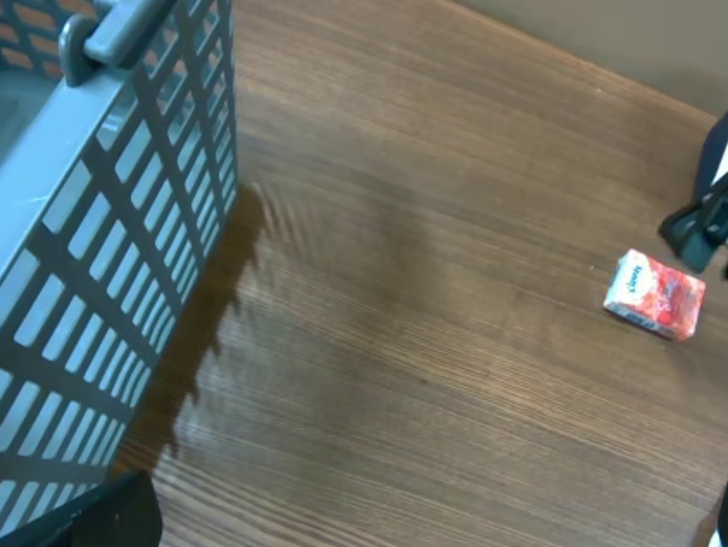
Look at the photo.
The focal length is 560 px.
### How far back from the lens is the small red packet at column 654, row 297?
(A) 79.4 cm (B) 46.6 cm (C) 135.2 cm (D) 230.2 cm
B

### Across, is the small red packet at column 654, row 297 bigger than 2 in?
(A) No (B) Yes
B

